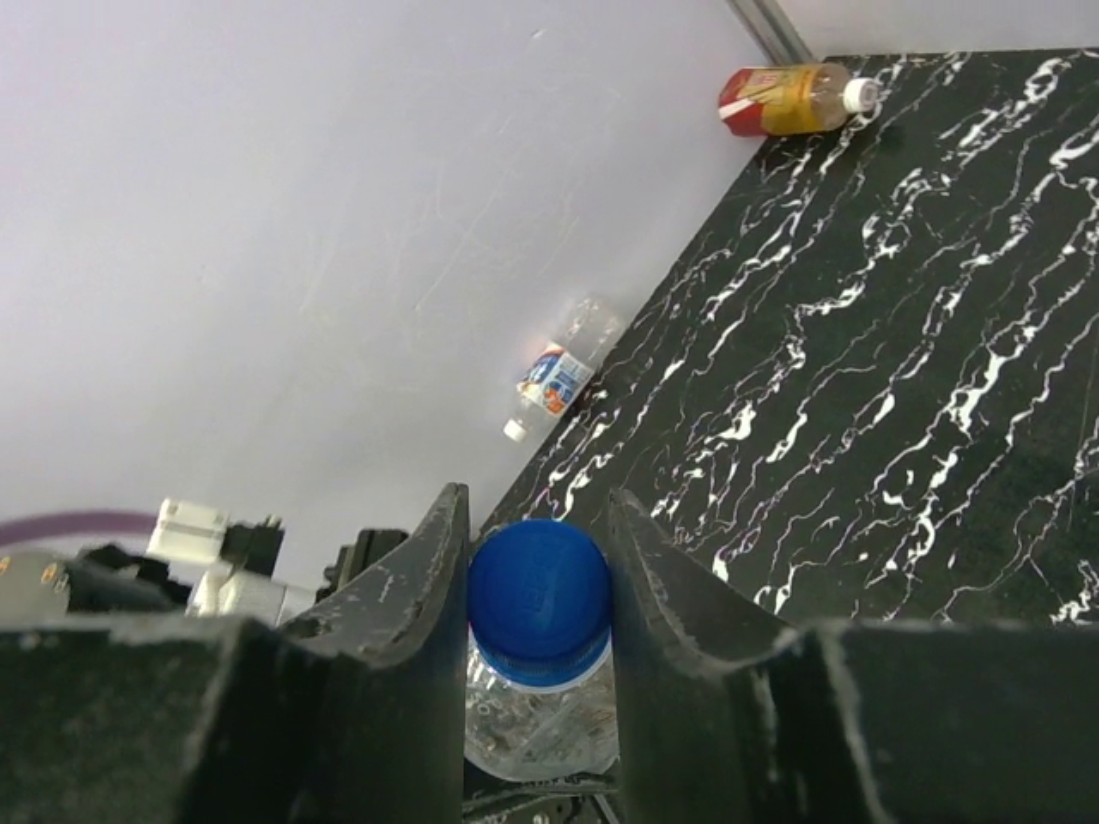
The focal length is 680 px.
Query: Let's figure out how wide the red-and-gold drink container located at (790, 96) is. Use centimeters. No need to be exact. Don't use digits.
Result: Seven centimetres
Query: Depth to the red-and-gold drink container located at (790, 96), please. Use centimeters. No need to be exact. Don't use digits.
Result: Sixty-nine centimetres
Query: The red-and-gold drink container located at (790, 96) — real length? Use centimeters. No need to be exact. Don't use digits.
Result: Eighteen centimetres
